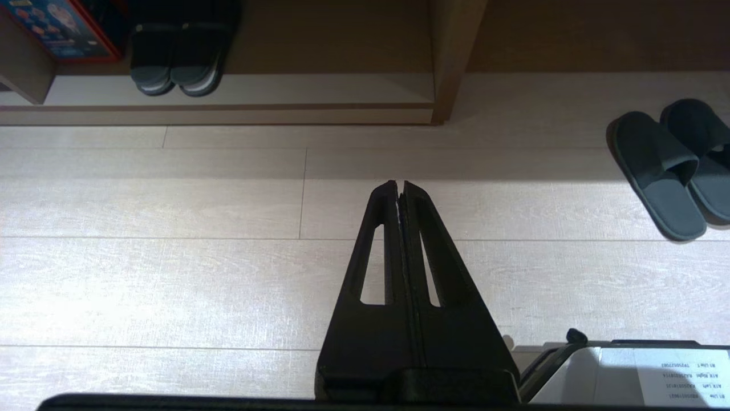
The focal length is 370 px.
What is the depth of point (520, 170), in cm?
74.7
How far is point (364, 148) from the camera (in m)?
0.772
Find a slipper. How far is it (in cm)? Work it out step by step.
Position in the image: (657, 163)
Opposite edges: (628, 113), (703, 233)
Size in the image = √((703 - 628)² + (233 - 113)²) = 142 px
True size ≈ 26.7 cm
Depth = focal length × true size / size in the image = 370 × 26.7 / 142 = 69.6 cm
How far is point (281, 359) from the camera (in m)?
0.633
